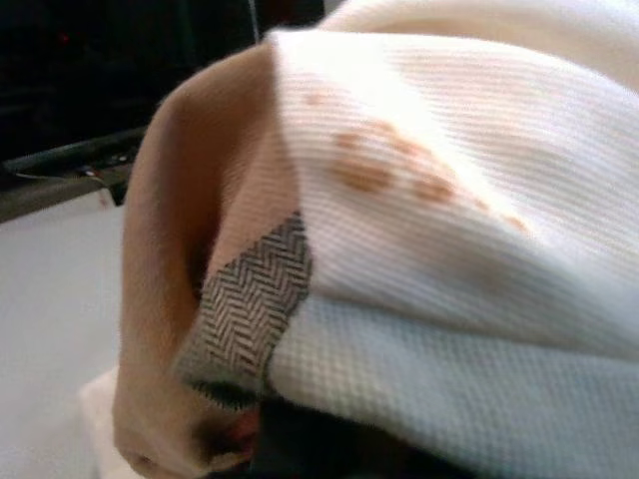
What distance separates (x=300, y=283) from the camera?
0.198 feet

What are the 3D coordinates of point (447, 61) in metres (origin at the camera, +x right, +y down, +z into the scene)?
(0.019, -0.028, 0.064)

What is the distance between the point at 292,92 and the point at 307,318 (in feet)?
0.110

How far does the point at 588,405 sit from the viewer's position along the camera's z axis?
0.198 feet

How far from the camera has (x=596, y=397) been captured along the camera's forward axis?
0.061 m

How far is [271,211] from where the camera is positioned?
6.2 cm

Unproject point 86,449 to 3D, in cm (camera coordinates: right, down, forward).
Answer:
(-13.9, 12.2, 23.9)

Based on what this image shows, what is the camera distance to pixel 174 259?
7.5cm

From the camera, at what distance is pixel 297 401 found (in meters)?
0.061

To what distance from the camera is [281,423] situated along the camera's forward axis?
0.068m

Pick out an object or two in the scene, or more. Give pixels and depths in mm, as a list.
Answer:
- cloth (449, 200): 58 mm

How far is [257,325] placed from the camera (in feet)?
0.206

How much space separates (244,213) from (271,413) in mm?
34

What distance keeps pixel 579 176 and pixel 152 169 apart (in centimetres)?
7.0
